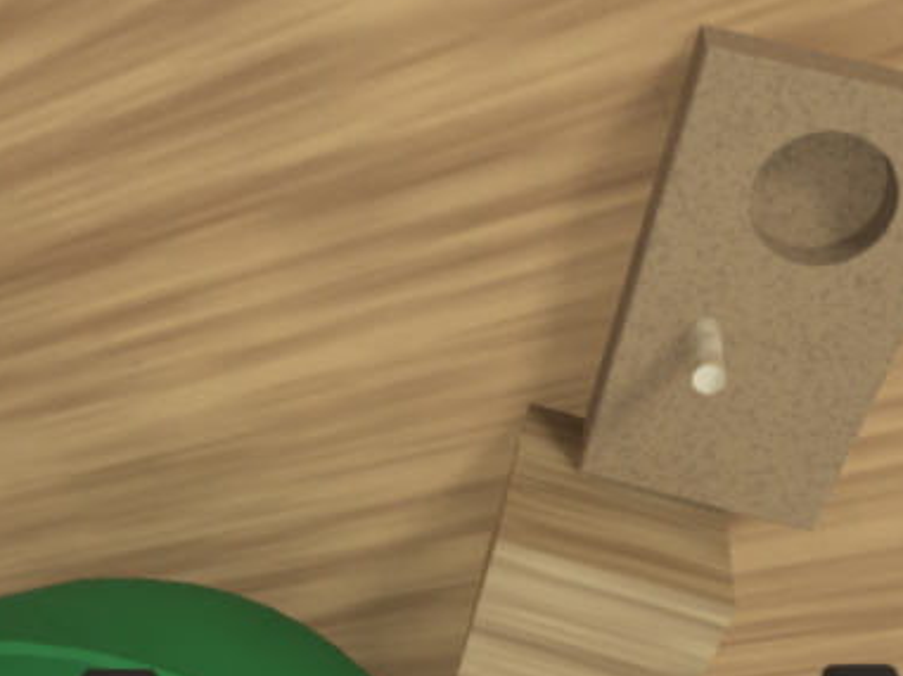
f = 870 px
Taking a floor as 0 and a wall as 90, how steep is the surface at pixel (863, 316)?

0°.

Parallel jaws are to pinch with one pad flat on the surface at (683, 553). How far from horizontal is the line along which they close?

0°.

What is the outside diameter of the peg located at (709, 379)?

0.5 centimeters.

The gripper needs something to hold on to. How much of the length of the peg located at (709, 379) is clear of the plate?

1.5 centimeters.

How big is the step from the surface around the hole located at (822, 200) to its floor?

0.7 centimeters.

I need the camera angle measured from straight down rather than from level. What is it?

32°.

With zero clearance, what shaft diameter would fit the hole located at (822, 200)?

2.1 centimeters.

